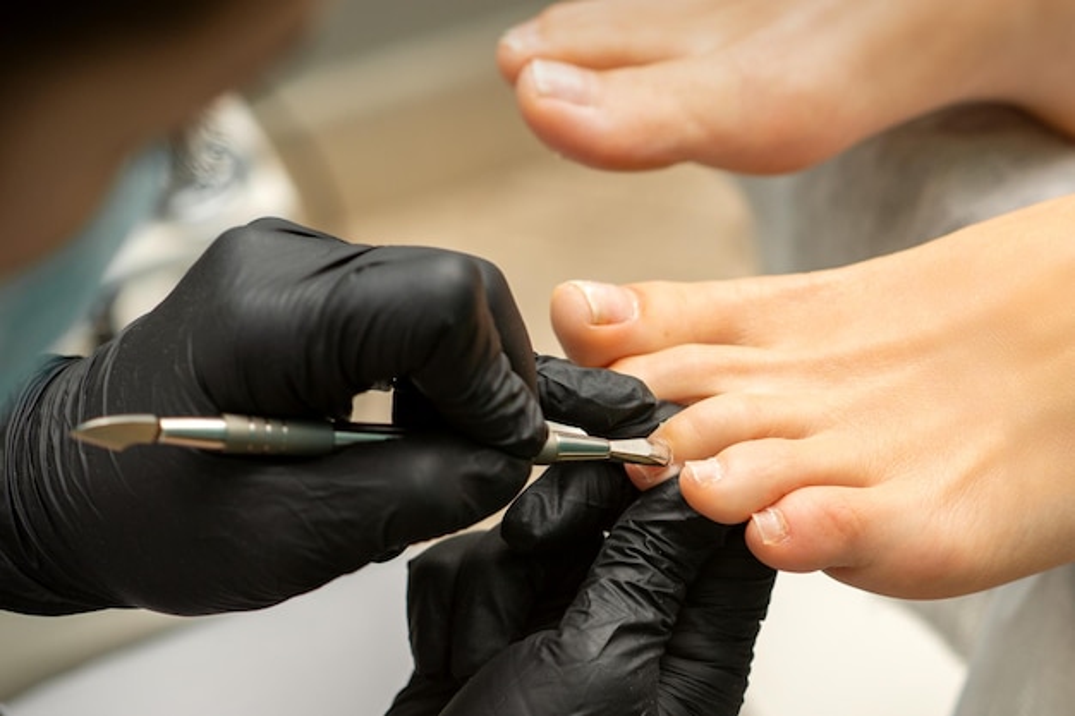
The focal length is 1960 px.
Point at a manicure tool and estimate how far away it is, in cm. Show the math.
Location: (330, 435)
Edge pixels: (78, 430), (665, 450)
Size in the image = sqrt((665 - 78)^2 + (450 - 430)^2) = 587 px
True size: about 13.0 cm
Depth = focal length * true size / size in the image = 1960 * 13.0 / 587 = 43.4 cm
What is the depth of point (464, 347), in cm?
42.7
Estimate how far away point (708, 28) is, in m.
0.662
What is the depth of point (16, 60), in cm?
33.6
